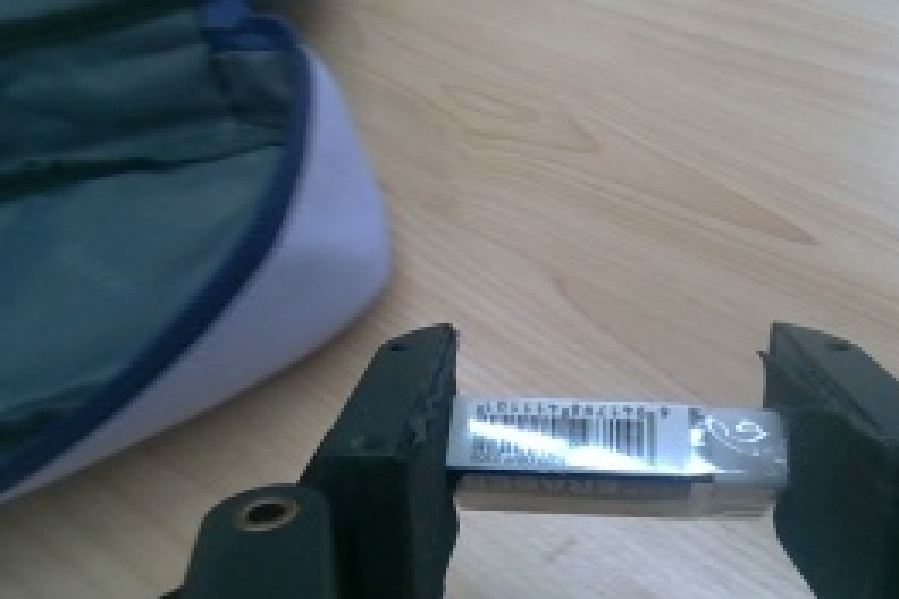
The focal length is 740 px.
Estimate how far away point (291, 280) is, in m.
0.17
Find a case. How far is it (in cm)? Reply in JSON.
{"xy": [32, 222], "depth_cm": 21.8}
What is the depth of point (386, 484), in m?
0.07
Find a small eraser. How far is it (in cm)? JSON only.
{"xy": [601, 450], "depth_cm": 8.0}
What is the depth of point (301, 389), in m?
0.19
